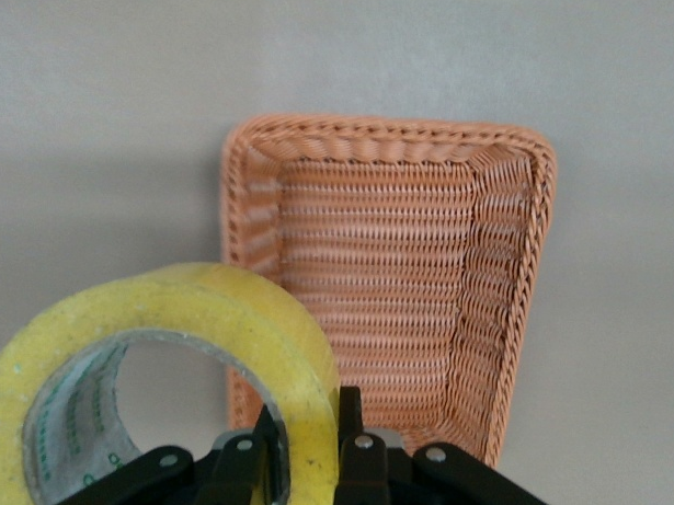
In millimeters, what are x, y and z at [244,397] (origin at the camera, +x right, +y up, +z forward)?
(-75, -119, 347)

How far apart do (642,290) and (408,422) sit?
0.259m

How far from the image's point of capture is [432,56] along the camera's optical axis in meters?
0.329

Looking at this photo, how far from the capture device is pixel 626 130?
13.81 inches

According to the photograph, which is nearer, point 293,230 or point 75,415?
point 75,415

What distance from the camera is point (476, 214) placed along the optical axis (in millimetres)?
362

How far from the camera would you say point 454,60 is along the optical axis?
331 millimetres

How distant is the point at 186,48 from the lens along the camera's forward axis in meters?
0.321

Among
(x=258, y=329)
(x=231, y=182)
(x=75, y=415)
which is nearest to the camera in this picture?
(x=258, y=329)

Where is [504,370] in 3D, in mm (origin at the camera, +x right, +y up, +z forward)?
(140, -99, 350)

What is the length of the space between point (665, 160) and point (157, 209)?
436mm

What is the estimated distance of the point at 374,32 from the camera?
323mm

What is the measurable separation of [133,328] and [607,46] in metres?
0.391

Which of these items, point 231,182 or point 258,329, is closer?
point 258,329

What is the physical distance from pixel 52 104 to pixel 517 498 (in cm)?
39.1

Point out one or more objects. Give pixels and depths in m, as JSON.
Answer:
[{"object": "basket", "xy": [515, 319], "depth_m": 0.336}]

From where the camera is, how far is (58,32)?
31.5cm

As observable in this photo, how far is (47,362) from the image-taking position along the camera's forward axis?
11.9 centimetres
